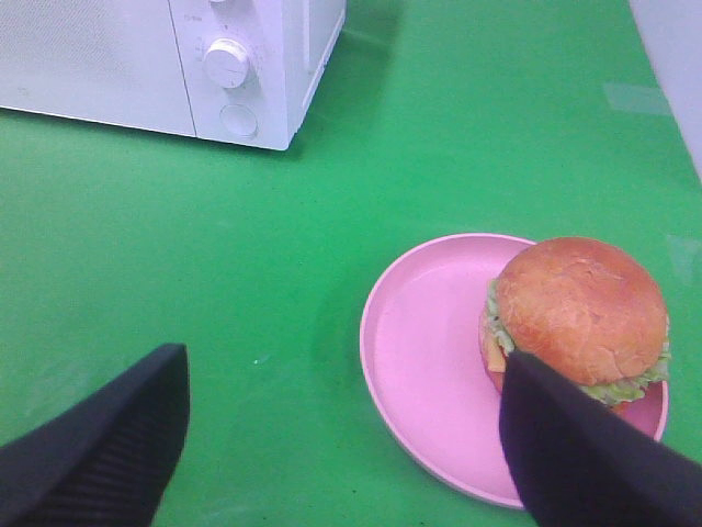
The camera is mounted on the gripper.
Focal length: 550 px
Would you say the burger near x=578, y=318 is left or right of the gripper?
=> Right.
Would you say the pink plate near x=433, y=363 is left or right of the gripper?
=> Right.
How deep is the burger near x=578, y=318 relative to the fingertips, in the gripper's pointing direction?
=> ~15.4cm.
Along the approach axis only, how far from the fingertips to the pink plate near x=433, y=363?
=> ~22.5cm.
